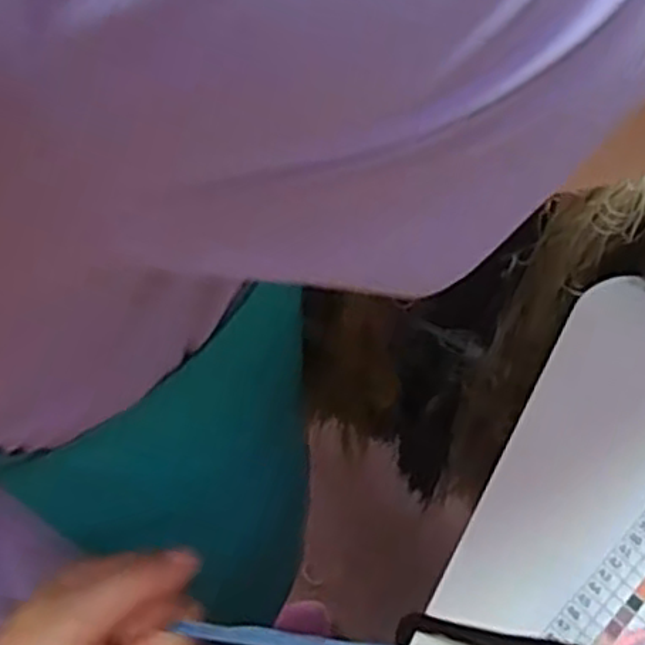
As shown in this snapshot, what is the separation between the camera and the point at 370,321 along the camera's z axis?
2.182 feet

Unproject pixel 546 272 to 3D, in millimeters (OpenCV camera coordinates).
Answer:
(155, -35, 577)

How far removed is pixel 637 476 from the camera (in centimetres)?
45.9

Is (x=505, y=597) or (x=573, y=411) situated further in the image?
(x=573, y=411)

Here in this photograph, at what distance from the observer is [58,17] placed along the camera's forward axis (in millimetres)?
120

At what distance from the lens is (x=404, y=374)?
2.400ft

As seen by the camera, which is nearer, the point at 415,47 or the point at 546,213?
the point at 415,47

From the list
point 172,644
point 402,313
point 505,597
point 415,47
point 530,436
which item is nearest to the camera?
point 415,47

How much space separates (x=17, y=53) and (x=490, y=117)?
0.098 meters

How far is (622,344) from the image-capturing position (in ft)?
1.639

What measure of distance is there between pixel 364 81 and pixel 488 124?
0.044 m

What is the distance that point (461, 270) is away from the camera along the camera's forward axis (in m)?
0.231

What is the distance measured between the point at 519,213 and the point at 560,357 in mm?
296

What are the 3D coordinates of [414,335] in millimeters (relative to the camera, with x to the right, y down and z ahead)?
(76, 11, 699)

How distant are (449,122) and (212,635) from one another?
25.7 centimetres

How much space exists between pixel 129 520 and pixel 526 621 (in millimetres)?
243

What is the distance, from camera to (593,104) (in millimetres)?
193

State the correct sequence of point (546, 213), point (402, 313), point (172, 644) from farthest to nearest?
point (402, 313) → point (546, 213) → point (172, 644)

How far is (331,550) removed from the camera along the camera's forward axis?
4.276 ft

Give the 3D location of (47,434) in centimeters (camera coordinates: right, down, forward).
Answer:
(-10.3, 4.2, 33.0)

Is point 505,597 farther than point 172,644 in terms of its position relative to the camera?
Yes

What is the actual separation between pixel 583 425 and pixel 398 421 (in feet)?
1.100

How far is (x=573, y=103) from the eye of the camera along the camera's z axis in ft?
0.624
